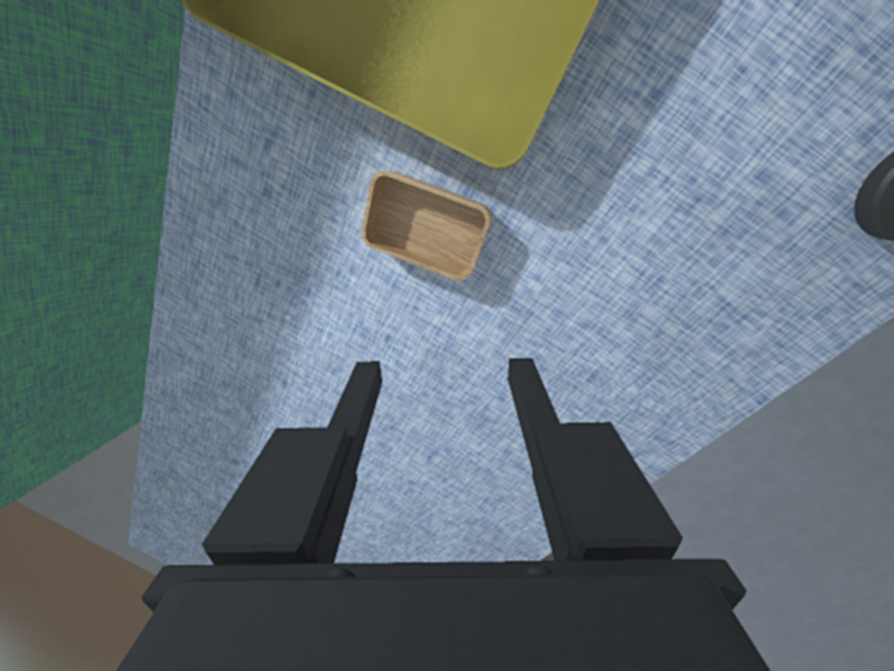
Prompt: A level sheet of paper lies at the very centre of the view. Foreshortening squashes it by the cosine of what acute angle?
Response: 27°

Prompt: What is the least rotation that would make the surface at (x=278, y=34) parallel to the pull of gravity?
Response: 90°

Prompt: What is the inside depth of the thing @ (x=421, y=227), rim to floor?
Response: 3.0 centimetres

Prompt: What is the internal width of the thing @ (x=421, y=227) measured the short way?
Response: 7.6 centimetres

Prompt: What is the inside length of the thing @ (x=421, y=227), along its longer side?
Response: 12.7 centimetres

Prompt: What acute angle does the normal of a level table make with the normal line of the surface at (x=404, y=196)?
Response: 0°

